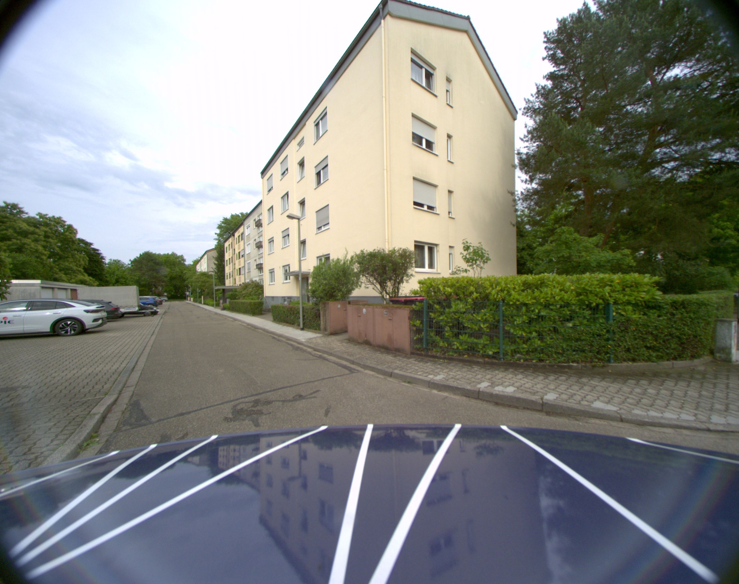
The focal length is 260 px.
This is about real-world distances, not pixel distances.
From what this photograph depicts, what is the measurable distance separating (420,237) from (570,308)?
24.6 ft

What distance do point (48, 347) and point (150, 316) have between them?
13.6 metres

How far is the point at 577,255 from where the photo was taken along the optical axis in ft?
27.7

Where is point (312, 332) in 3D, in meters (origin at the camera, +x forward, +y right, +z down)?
(9.72, -2.20, 1.39)

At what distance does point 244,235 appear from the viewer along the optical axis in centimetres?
4042

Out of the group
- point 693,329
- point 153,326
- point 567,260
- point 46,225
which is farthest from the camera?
point 46,225

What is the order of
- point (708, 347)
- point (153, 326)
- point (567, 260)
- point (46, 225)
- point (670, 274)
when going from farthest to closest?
point (46, 225) > point (153, 326) > point (670, 274) > point (567, 260) > point (708, 347)

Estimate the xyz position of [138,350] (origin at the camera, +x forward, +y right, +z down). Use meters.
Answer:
(8.14, -7.30, 1.75)

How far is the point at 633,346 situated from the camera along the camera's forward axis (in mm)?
4379

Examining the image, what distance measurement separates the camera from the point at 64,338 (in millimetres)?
10784

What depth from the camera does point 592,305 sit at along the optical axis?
4.40m

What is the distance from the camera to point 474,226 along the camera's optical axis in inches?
552

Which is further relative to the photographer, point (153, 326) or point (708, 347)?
point (153, 326)

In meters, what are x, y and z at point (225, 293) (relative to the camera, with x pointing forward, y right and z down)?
(29.82, -16.65, -0.18)

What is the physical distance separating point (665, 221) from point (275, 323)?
18609 millimetres

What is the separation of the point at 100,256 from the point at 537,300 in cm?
6438

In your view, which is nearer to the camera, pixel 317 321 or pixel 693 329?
pixel 693 329

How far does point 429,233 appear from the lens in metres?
11.7

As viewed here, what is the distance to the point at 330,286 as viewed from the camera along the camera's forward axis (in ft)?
31.0

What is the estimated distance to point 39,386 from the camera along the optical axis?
521 centimetres

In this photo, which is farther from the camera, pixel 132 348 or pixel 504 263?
pixel 504 263

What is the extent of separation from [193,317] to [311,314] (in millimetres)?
15724

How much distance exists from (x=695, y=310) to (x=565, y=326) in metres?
1.75
